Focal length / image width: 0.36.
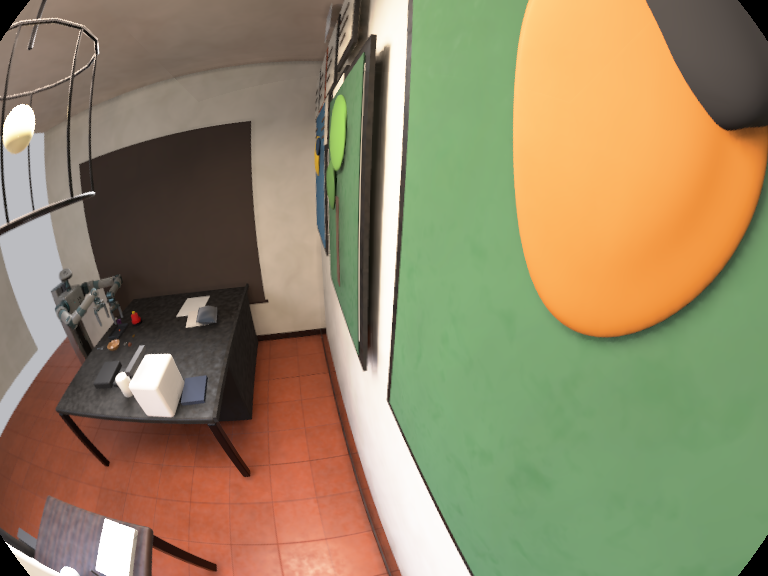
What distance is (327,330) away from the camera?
302.8cm

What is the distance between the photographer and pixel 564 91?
98 mm

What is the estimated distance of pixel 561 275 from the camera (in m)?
0.140

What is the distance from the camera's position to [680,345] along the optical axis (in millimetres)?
75

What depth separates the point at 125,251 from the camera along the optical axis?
1999 millimetres

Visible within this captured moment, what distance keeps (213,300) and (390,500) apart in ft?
7.643

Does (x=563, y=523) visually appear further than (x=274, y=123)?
No

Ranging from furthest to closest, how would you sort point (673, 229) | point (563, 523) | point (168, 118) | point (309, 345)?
point (309, 345), point (168, 118), point (563, 523), point (673, 229)

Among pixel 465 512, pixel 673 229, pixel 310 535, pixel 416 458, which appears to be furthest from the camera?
pixel 310 535

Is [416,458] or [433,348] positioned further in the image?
[416,458]

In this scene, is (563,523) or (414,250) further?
(414,250)

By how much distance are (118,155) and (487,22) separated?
3258mm

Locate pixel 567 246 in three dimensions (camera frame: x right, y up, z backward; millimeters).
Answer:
(103, 23, -129)

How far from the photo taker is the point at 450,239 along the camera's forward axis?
0.289 metres

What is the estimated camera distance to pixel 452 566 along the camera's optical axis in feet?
1.366

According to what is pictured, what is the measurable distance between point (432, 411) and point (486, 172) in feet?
1.063

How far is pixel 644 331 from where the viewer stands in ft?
0.320

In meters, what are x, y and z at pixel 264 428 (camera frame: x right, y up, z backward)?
(-0.992, -1.166, -1.930)

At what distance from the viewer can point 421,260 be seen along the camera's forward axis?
36.7 cm

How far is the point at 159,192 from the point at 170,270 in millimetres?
826

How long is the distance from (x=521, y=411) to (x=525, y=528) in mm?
134

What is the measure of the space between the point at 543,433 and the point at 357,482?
6.019 feet

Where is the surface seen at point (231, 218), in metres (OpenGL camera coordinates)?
(-1.469, 0.669, -2.314)
